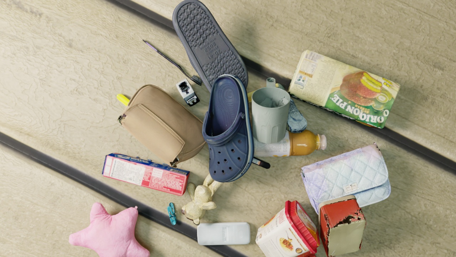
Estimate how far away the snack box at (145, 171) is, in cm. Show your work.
Edge pixels: (104, 162), (186, 184)
Real span ≈ 21.4 cm
Apparent span = √((186 - 104)² + (184 - 162)²) = 85 px
Focal length ≈ 330 px
Depth = focal length · real span / apparent span = 330 · 21.4 / 85 = 83.1 cm
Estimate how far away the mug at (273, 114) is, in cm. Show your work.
Edge pixels: (270, 77), (270, 143)
Real span ≈ 15.2 cm
Apparent span = 143 - 77 = 66 px
Depth = focal length · real span / apparent span = 330 · 15.2 / 66 = 76.0 cm
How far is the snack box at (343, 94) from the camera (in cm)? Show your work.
Edge pixels: (295, 71), (391, 107)
Real span ≈ 24.9 cm
Apparent span = √((391 - 295)² + (107 - 71)²) = 103 px
Depth = focal length · real span / apparent span = 330 · 24.9 / 103 = 79.8 cm
